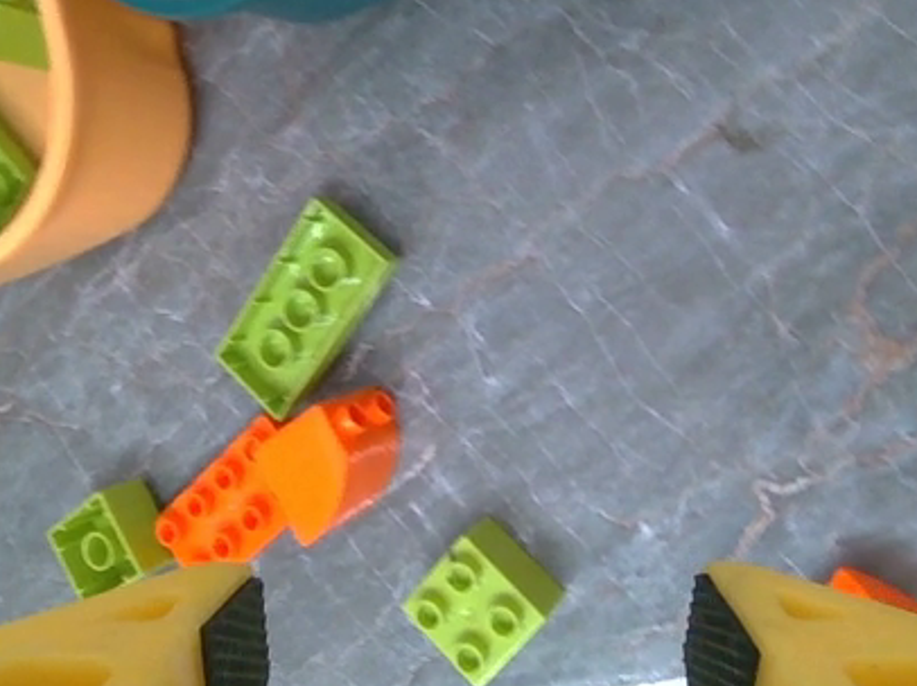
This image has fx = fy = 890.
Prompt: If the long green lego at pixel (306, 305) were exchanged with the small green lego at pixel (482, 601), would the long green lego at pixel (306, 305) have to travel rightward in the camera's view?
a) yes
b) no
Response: a

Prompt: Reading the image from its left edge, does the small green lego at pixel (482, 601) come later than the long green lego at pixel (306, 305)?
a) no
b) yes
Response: b

